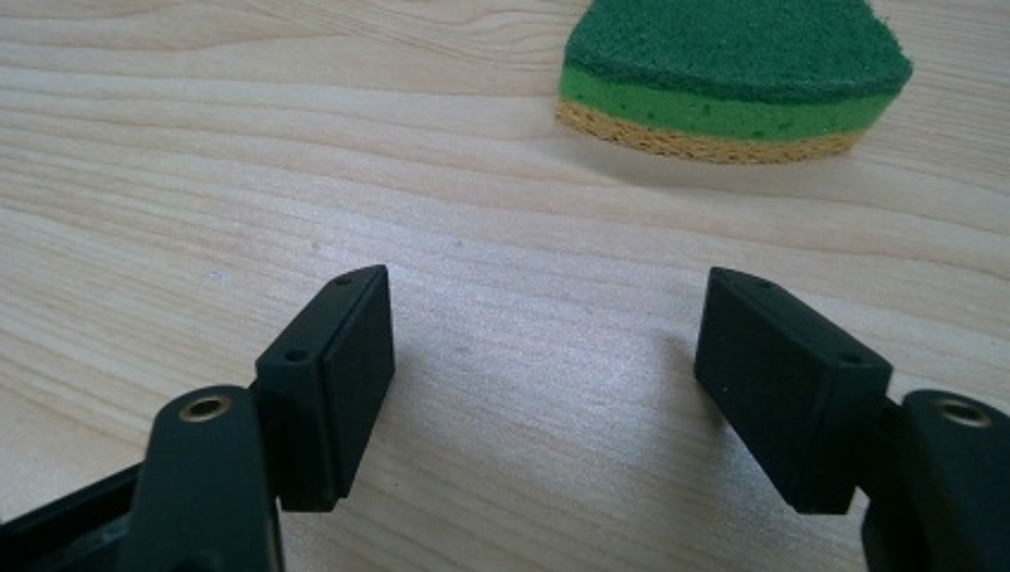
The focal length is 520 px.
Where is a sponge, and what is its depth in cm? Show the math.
Location: (727, 77)
Endpoints: (560, 81), (906, 81)
Size in pixels = 906 - 560 = 346 px
True size ≈ 7.7 cm
Distance from the camera = focal length × true size / size in pixels = 520 × 7.7 / 346 = 11.6 cm
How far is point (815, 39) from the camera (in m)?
0.12
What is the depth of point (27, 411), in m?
0.10
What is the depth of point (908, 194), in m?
0.13
